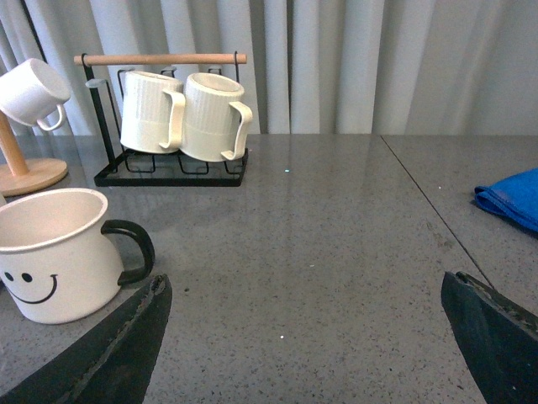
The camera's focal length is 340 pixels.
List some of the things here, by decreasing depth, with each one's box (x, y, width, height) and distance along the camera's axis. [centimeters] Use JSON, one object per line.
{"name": "white curtain", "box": [0, 0, 538, 135], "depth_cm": 66.1}
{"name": "black dish rack", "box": [75, 51, 173, 136], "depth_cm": 56.1}
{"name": "wooden mug stand", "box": [0, 111, 67, 86], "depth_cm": 52.7}
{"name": "white mug", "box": [0, 58, 71, 72], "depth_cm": 44.7}
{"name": "white mug", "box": [120, 71, 62, 83], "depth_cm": 43.3}
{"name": "white mug", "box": [161, 72, 91, 90], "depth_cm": 43.1}
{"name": "blue cloth", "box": [475, 168, 63, 63], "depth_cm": 41.0}
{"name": "white mug", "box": [0, 189, 155, 135], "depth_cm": 25.3}

